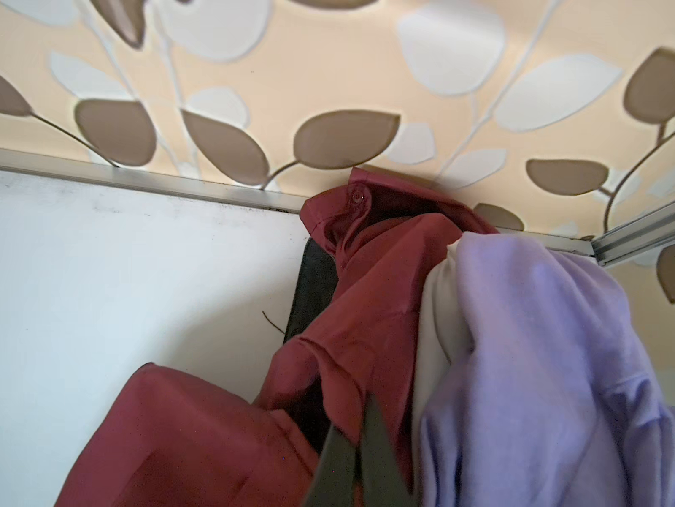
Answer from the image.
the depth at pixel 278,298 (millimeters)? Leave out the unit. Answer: 288
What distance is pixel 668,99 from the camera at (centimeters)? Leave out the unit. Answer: 21.7
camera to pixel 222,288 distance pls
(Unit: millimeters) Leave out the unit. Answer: 282
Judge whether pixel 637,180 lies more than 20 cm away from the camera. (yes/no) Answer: Yes.
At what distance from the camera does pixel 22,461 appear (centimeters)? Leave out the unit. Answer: 21.7
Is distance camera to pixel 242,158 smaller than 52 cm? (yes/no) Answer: Yes.
